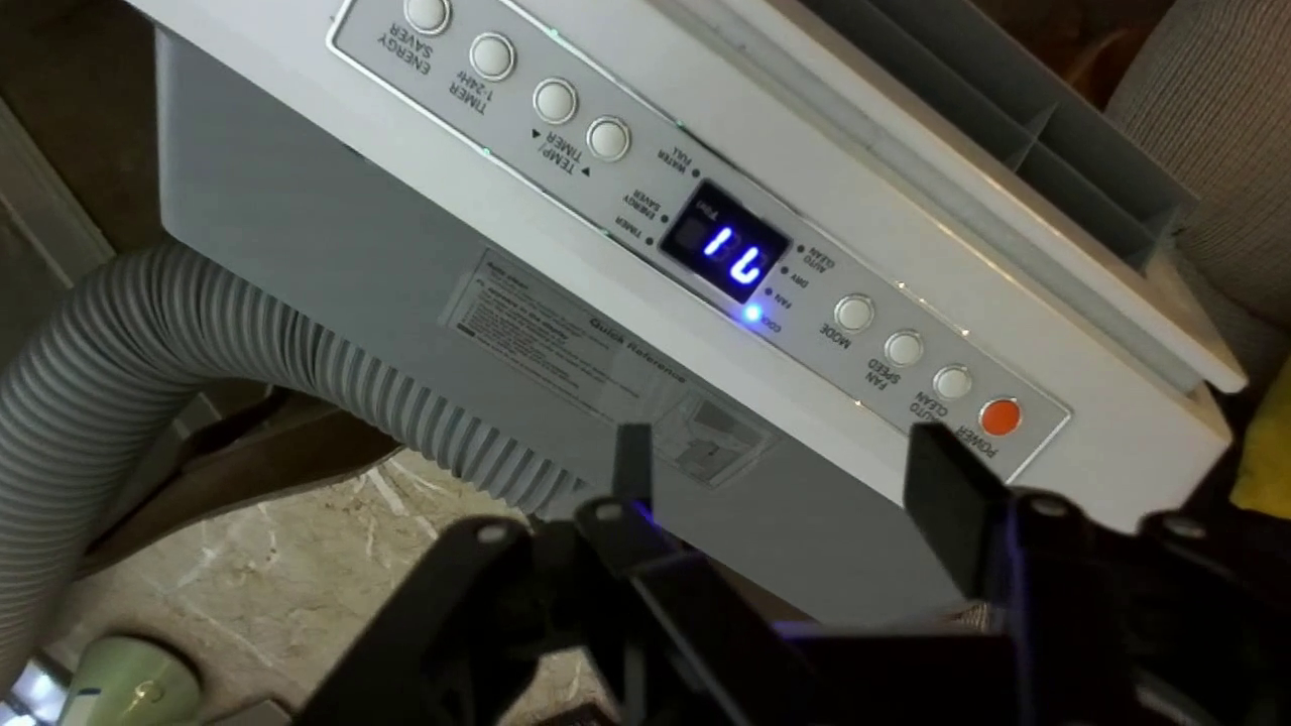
I need the width of the display at (x=723, y=243).
A: 3.9 cm
B: 1.1 cm
C: 2.0 cm
D: 7.6 cm
Answer:
A: 3.9 cm
Compute the depth of the display at (x=723, y=243) in camera coordinates.
A: 54.0 cm
B: 7.3 cm
C: 27.7 cm
D: 14.2 cm
Answer:
C: 27.7 cm
Please report the distance between the lens and the small round white button at (x=490, y=48).
A: 38.8 cm
B: 25.3 cm
C: 10.8 cm
D: 16.6 cm
Answer:
B: 25.3 cm
